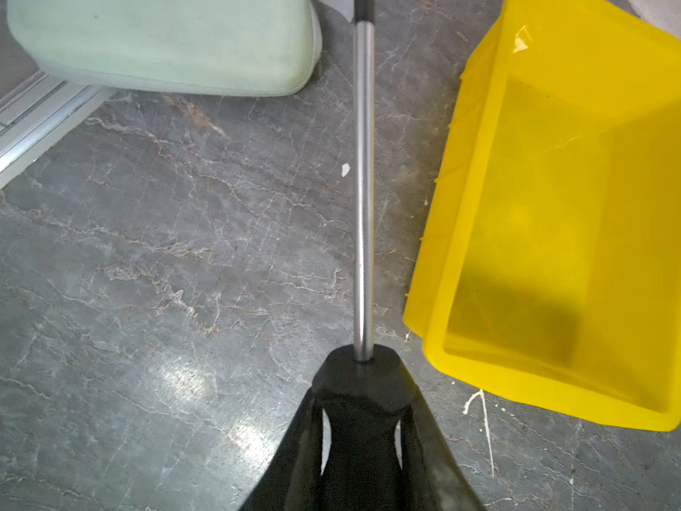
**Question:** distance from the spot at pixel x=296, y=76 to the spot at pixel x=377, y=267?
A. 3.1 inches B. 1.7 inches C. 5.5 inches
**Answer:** C.

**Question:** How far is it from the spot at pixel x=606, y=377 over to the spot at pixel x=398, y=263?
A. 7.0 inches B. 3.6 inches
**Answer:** A.

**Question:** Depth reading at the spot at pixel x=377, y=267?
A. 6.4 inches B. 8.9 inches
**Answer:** B.

